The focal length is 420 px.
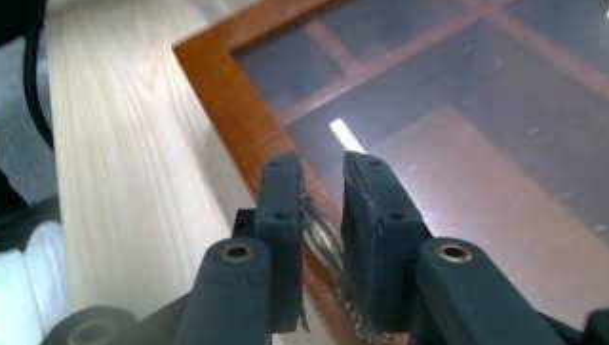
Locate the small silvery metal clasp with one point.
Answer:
(322, 239)

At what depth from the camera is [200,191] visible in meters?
0.23

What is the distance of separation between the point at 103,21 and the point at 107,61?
0.05m

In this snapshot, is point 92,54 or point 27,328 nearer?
point 27,328

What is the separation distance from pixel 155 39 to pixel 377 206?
10.95 inches

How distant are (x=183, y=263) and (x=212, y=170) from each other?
54 millimetres

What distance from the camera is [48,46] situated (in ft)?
1.06

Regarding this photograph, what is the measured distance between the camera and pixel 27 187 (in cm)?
115.9

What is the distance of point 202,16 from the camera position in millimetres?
311

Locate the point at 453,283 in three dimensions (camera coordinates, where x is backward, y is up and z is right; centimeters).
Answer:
(-6.3, -1.6, 2.2)

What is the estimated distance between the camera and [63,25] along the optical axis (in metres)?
0.34

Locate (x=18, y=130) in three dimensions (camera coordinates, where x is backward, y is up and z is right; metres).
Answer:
(-1.294, 0.136, -0.931)

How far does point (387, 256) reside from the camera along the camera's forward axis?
7.9 cm

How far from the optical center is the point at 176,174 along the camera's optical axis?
23.5cm

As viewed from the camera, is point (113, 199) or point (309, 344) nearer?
point (309, 344)

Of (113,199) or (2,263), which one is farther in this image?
(2,263)

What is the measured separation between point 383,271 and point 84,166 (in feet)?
0.75

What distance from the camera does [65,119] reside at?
27.5cm
